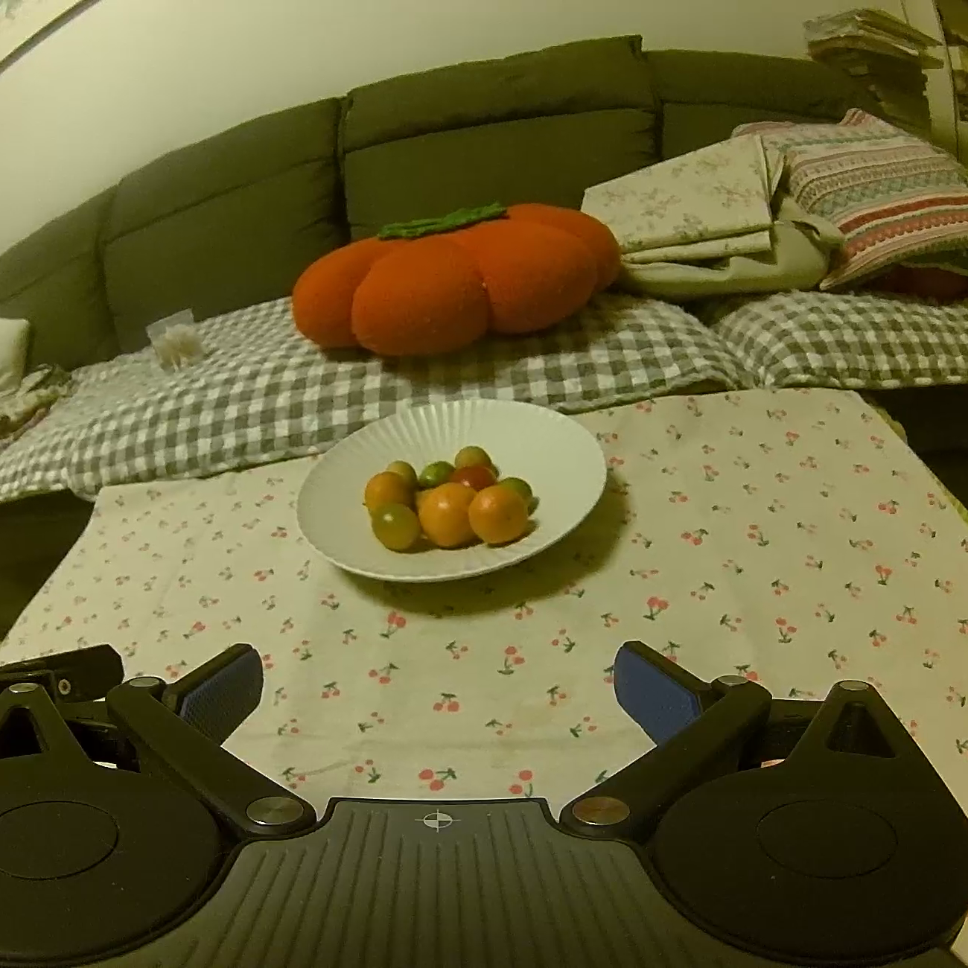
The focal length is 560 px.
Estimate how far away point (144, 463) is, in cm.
55.4
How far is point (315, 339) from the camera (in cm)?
53.9
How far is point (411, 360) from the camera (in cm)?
52.7
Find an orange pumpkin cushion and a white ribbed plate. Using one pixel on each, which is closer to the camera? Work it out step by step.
Orange pumpkin cushion: at (454, 276), depth ~ 46.2 cm
White ribbed plate: at (558, 462), depth ~ 38.8 cm
Depths: 38.8 < 46.2
Answer: white ribbed plate
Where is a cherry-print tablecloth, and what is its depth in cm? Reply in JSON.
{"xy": [774, 567], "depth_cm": 29.1}
